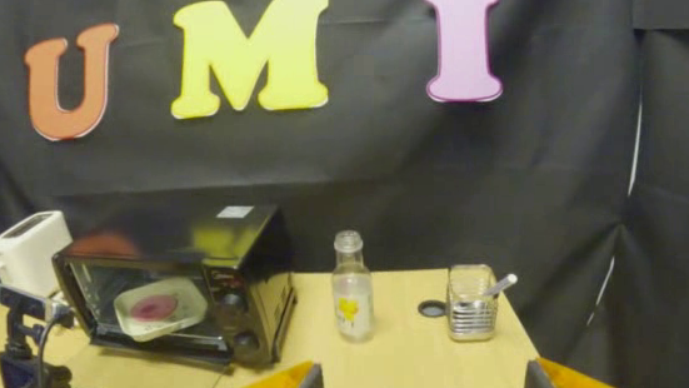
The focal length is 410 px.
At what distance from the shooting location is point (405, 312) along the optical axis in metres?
0.658

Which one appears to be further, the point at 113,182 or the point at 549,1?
the point at 113,182

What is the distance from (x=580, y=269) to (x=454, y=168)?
1.562 ft

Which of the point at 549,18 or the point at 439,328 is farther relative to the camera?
the point at 549,18

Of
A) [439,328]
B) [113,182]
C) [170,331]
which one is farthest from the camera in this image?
[113,182]

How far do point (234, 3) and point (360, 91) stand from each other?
38.1cm

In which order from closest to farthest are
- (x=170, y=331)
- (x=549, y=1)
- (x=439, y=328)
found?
(x=170, y=331), (x=439, y=328), (x=549, y=1)

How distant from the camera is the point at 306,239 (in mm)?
910

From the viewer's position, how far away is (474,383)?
0.467m

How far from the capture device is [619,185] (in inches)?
32.64

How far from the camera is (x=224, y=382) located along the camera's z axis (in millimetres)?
508

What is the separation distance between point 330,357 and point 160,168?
0.617 meters

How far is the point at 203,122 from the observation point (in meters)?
0.851

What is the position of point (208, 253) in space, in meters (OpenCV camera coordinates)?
(-0.187, 0.087, 0.515)

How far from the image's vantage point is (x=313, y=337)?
61.1 cm

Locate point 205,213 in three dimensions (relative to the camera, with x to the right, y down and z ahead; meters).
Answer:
(-0.243, 0.035, 0.668)

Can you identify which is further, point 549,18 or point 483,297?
point 549,18

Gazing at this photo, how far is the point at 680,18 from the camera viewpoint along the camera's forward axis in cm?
55.7

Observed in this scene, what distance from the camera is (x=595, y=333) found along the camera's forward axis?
93.2 cm

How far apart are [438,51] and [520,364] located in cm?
69.6

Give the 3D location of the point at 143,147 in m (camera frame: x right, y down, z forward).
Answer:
(-0.478, -0.128, 0.851)

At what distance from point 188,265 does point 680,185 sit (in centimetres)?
94.8

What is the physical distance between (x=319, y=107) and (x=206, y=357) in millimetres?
589
